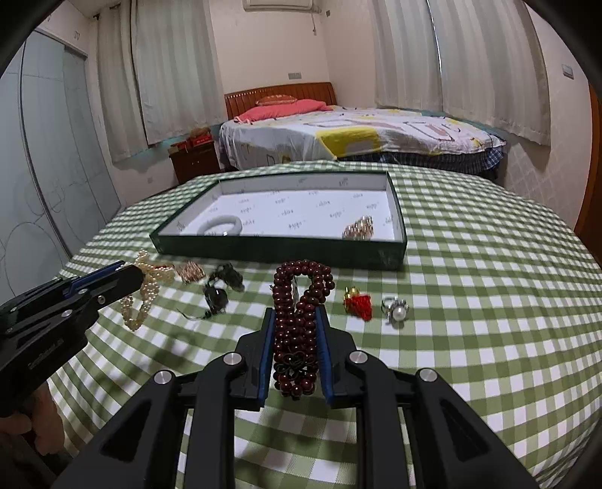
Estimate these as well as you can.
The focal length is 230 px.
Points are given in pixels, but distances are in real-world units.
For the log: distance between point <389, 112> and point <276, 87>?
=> ~1.45 metres
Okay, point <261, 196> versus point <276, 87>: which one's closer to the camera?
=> Point <261, 196>, it seems.
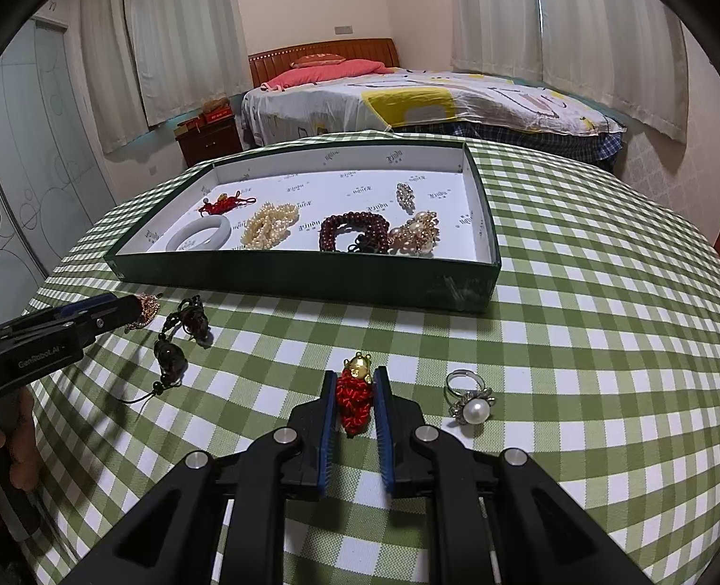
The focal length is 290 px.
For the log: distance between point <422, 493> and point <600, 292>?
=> ~0.18 metres
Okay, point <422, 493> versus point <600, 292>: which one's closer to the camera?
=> Point <422, 493>, it seems.
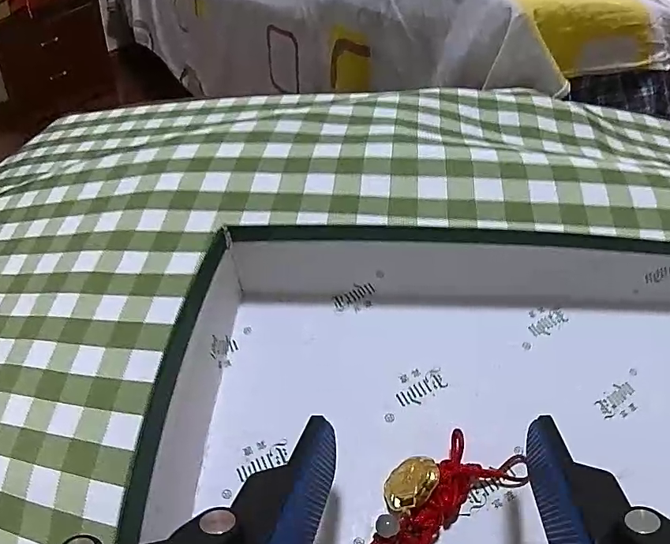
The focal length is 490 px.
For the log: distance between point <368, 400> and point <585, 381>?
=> ~0.08 metres
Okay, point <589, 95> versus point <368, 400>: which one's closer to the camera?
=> Point <368, 400>, it seems.
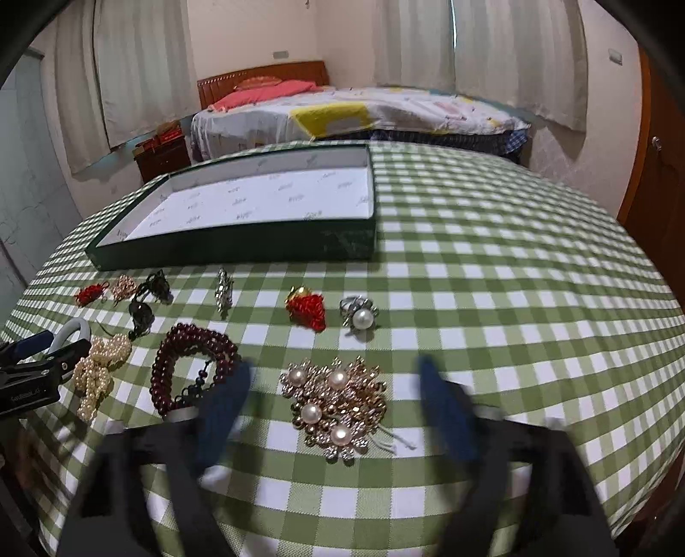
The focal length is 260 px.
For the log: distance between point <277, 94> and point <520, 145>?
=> ~1.78 metres
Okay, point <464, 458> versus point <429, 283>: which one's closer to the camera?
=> Point <464, 458>, it seems.
